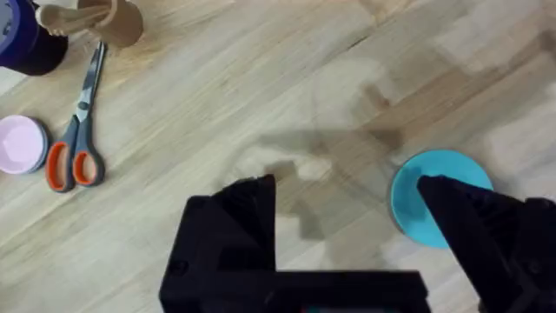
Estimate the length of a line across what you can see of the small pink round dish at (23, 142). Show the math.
True size ≈ 7.6 cm
Edge pixels: (23, 116), (23, 173)
Size in the image = 173 - 116 = 57 px
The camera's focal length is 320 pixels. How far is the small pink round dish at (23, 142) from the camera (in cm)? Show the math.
Distance = focal length × true size / size in the image = 320 × 7.6 / 57 = 42.7 cm
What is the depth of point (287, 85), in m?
0.404
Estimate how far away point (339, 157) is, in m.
0.393
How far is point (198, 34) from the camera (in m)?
0.421
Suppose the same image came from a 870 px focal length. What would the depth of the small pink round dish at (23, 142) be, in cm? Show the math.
Distance = focal length × true size / size in the image = 870 × 7.6 / 57 = 116.0 cm
